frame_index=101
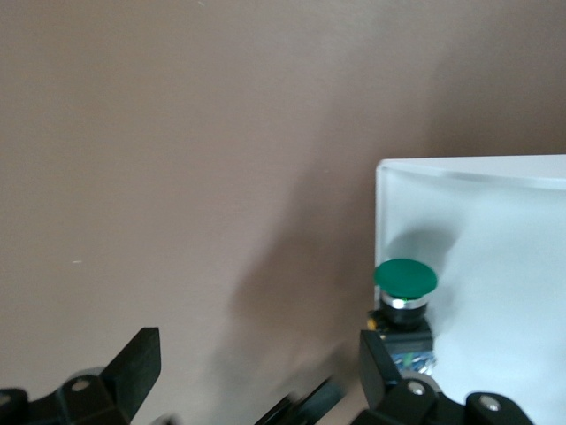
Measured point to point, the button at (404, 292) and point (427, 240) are 6cm apart.
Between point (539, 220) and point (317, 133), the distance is 17cm.
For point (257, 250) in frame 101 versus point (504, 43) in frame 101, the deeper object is point (257, 250) in frame 101.
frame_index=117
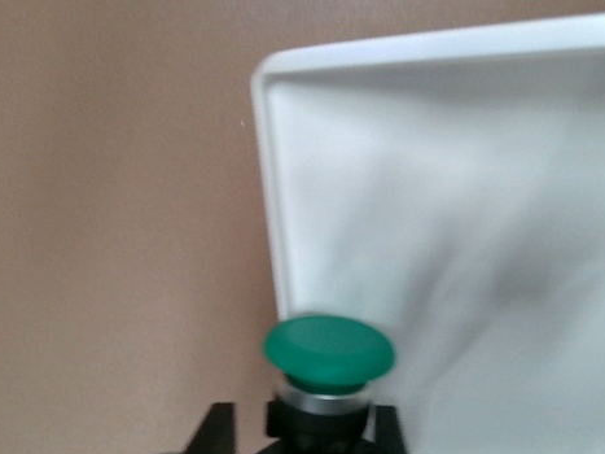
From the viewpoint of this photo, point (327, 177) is 21cm away.
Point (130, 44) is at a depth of 23cm.
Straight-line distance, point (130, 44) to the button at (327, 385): 17cm.
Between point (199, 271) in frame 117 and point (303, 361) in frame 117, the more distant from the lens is point (199, 271) in frame 117.
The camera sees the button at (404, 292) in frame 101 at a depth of 22cm.
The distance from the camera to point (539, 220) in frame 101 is 23cm.
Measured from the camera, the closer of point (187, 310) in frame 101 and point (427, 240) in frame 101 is point (427, 240) in frame 101.
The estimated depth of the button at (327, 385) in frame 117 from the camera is 14cm.
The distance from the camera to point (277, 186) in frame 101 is 32cm.
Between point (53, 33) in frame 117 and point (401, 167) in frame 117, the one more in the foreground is point (401, 167) in frame 117.
